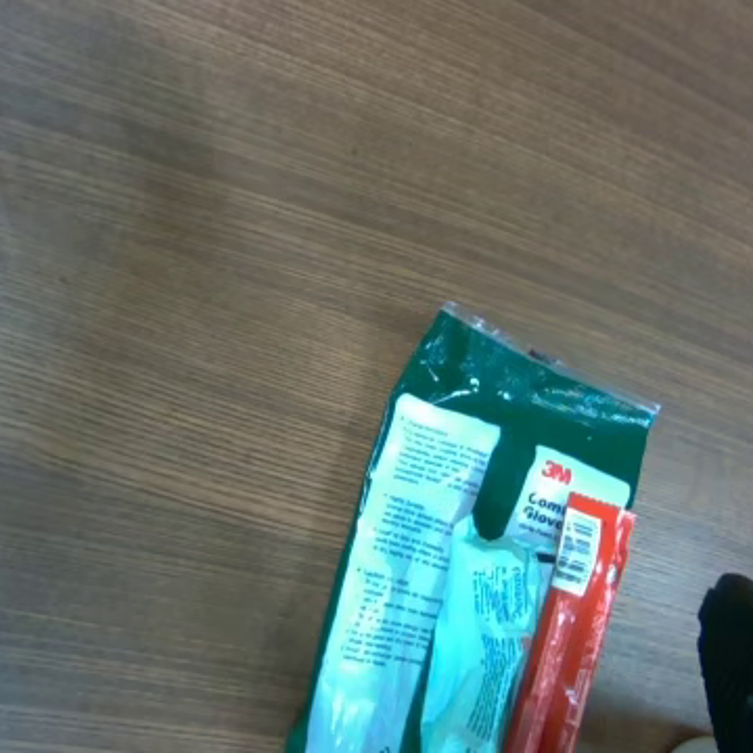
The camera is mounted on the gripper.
Input: Would the green packet at 505,436 survive a crop that discards everything to the right of the gripper?
[1] yes [2] no
Output: [2]
Input: To keep the green packet at 505,436 in view, which half of the photo should you cover, the right or left?
[1] left [2] right
Output: [1]
